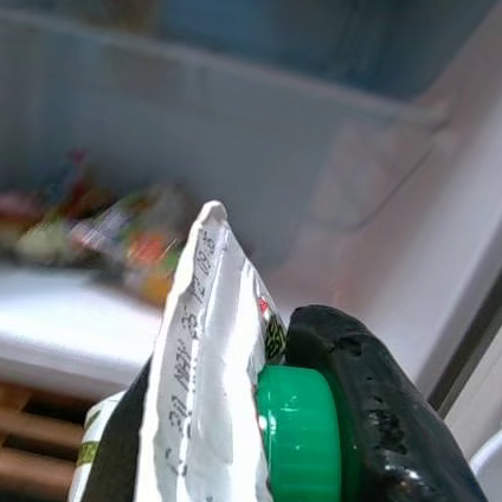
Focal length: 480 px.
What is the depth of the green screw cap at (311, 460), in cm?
6.5
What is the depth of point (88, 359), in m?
0.34
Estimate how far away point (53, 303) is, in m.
0.36
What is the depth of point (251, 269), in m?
0.09
